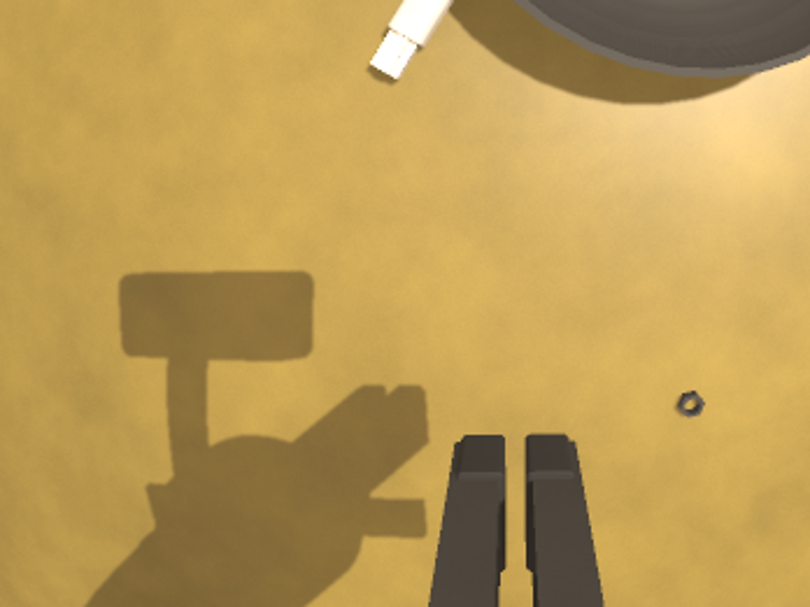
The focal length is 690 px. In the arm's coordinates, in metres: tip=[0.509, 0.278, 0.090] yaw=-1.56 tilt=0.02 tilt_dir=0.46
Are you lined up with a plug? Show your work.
Plug: at (415, 22)
Spot straight below the gripper: (515, 317)
Offset right in the picture ≈ -0.035 m
Offset up in the picture ≈ 0.115 m
Picture right, in the arm's axes = (cos(yaw), sin(yaw)) = (cos(-1.56), sin(-1.56)) = (0.011, -1.000)
Picture up, in the arm's axes = (-sin(yaw), cos(yaw)) = (1.000, 0.011)
Move = offset right × picture right + offset up × picture up = -0.035 × (0.011, -1.000) + 0.115 × (1.000, 0.011) = (0.115, 0.036) m
New position = tip + move = (0.509, 0.278) + (0.115, 0.036) = (0.624, 0.314) m
Distance to move = √(0.115² + 0.036²) = 0.121 m
Lined up (within 0.02 m)? 0.121 ≥ 0.02, so no
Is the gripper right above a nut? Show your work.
Nut: at (692, 396)
Spot straight below the gripper: (515, 317)
Offset right in the picture ≈ 0.073 m
Offset up in the picture ≈ -0.034 m
Picture right, in the arm's axes = (cos(yaw), sin(yaw)) = (cos(-1.56), sin(-1.56)) = (0.011, -1.000)
Picture up, in the arm's axes = (-sin(yaw), cos(yaw)) = (1.000, 0.011)
Move = offset right × picture right + offset up × picture up = 0.073 × (0.011, -1.000) + (-0.034) × (1.000, 0.011) = (-0.033, -0.073) m
New position = tip + move = (0.509, 0.278) + (-0.033, -0.073) = (0.476, 0.205) m
Distance to move = √((-0.033)² + (-0.073)²) = 0.080 m
Lined up (within 0.02 m)? 0.080 ≥ 0.02, so no
